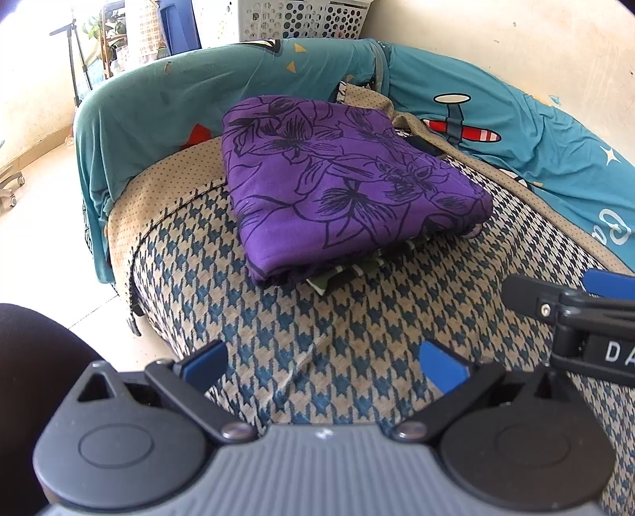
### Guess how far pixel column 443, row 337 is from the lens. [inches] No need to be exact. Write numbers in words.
Ten inches.

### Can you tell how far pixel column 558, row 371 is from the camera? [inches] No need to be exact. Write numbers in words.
Three inches.

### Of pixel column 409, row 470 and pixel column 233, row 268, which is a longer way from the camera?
Pixel column 233, row 268.

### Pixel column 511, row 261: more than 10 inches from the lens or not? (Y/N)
Y.

